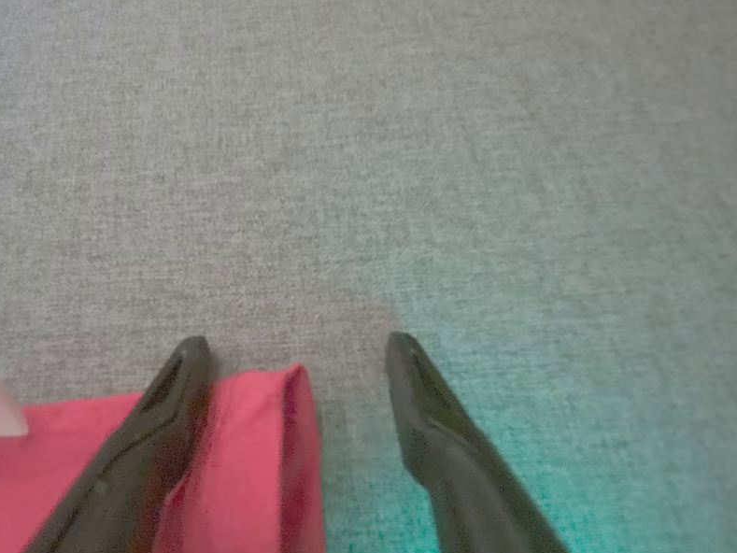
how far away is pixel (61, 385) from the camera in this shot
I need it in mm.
roughly 90 mm
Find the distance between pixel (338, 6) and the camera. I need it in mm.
roughly 154 mm
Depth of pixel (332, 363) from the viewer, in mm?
roughly 100 mm
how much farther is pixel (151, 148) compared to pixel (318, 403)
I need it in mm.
roughly 24 mm
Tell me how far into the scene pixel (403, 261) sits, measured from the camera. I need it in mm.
roughly 113 mm
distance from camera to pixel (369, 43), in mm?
roughly 146 mm
